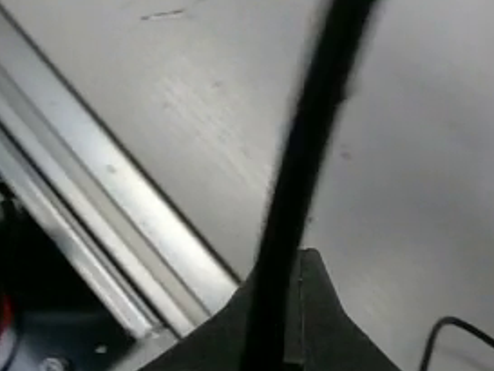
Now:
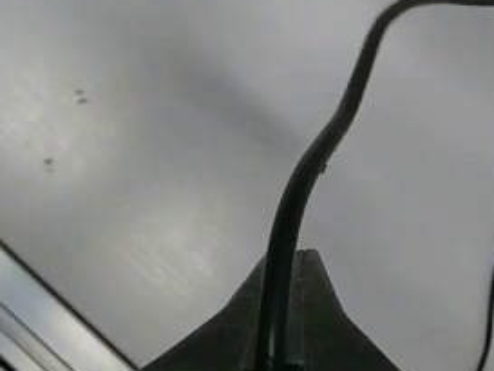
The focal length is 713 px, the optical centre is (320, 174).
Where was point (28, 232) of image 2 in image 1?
hidden
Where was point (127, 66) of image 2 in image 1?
[392, 120]
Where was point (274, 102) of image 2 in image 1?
out of view
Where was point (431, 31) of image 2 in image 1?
out of view
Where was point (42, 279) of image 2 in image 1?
hidden
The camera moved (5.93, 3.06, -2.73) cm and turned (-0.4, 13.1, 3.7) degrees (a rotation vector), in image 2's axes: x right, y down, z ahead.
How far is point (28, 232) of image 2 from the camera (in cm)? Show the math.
Same point in image 1: hidden, so can't triangulate
Depth ≈ 36.8 cm
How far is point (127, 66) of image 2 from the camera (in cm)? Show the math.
Same point in image 1: (392, 120)
Lens distortion: small
Without the rotation = (392, 120) rotated by (0.4, -13.1, -3.7) degrees = (225, 116)
Disparity in x = 225 − 127 = 98 px
Pixels from centre = 225 − 320 = -95 px
Depth = (focal length × move right − pixels from centre × move ahead) ÷ disparity = (713 × 5.93 − (-95) × (-2.73)) ÷ 98 = (4228.09 − 259.35) ÷ 98 = 3968.74 ÷ 98 = 40.5 cm
